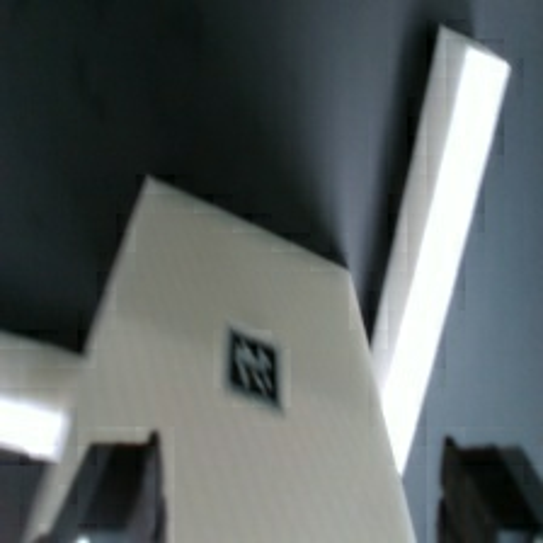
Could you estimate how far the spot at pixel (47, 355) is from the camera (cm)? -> 23.3 cm.
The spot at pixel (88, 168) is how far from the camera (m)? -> I'd say 0.211 m.
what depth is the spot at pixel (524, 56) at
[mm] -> Depth: 204 mm.
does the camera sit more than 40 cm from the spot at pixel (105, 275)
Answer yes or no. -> No.
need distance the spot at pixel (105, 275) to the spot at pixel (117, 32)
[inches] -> Estimated: 3.2 in.
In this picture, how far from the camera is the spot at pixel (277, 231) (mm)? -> Roughly 225 mm.
